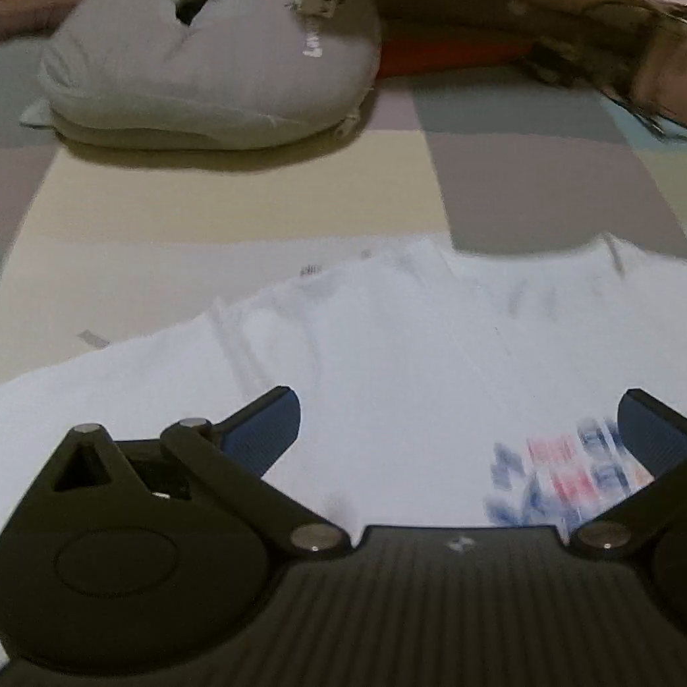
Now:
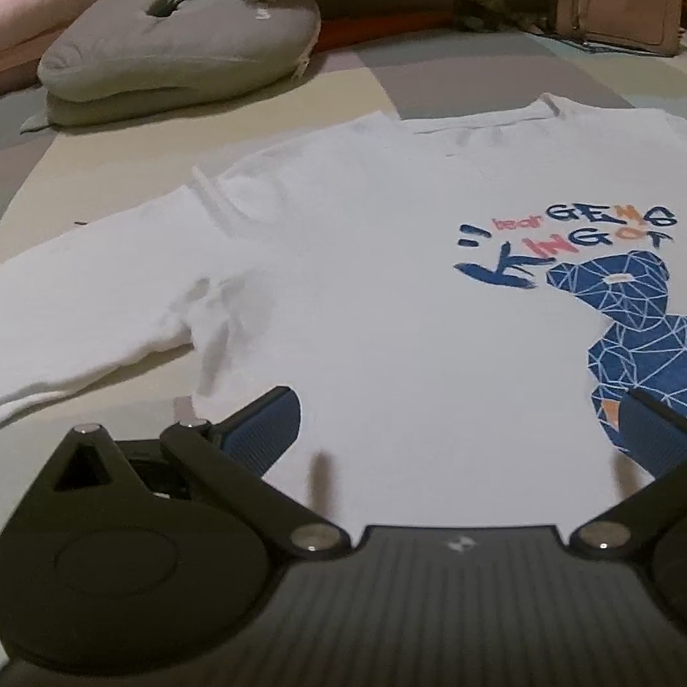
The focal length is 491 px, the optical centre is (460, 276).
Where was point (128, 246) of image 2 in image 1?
[147, 406]
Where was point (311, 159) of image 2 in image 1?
[348, 307]
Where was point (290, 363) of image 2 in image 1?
hidden
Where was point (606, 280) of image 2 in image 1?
hidden
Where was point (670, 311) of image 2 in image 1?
hidden
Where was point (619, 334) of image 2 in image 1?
hidden
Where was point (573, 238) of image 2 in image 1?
[596, 478]
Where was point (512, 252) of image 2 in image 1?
[537, 495]
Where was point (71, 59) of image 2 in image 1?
[77, 74]
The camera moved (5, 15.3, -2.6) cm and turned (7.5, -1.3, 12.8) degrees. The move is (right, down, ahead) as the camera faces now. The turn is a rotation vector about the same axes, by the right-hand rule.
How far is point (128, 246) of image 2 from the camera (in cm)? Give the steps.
Same point in image 1: (147, 406)
Lens distortion: too large to triangulate
Estimated depth: about 24.0 cm
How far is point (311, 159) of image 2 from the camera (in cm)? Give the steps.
Same point in image 1: (348, 307)
Lens distortion: too large to triangulate
Estimated depth: about 32.2 cm
